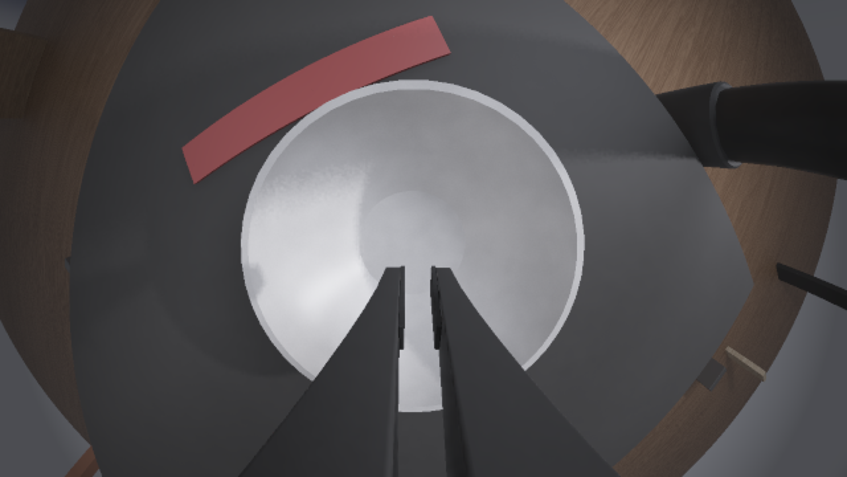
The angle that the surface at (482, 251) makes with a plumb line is 51 deg.
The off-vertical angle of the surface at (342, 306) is 47 deg.
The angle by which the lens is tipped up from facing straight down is 13 deg.
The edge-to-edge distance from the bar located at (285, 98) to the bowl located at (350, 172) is 5 centimeters.
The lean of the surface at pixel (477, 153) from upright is 43 deg.
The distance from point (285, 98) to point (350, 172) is 7 centimeters.
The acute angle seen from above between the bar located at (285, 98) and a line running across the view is 23 deg.
